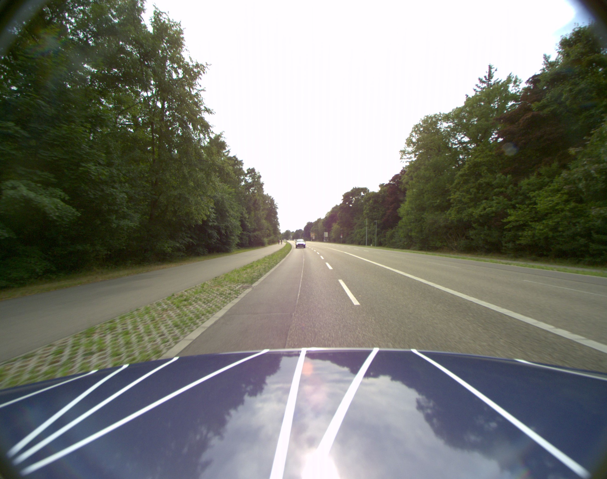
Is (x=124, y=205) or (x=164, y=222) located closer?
(x=124, y=205)

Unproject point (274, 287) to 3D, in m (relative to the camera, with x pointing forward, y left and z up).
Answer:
(7.63, 1.08, -1.63)

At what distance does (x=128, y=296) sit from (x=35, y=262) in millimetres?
4106

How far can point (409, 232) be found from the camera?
104ft

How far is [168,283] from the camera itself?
836 cm

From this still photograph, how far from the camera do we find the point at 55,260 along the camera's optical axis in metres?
8.51

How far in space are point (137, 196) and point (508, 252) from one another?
25.3 meters

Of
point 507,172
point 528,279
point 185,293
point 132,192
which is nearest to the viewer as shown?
point 185,293

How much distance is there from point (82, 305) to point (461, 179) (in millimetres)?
26267

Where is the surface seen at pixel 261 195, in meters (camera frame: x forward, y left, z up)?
(53.32, 10.89, 11.62)

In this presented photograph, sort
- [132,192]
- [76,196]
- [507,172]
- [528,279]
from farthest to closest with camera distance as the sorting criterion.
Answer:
[507,172] → [132,192] → [76,196] → [528,279]

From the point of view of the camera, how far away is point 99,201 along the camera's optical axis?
8.30 meters

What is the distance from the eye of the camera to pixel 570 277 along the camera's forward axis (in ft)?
26.2

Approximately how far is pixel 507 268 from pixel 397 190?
111ft

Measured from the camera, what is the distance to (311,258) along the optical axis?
1723cm

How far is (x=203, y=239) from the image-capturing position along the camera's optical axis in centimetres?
1917

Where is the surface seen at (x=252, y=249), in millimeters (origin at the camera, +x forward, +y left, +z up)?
(32608, 7926, -1229)

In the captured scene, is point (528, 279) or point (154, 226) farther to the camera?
point (154, 226)

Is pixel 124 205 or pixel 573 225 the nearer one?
pixel 124 205

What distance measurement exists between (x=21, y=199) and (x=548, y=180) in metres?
24.7

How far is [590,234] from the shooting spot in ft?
38.0

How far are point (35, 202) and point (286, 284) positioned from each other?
8.24 meters

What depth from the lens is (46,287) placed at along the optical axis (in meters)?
7.45
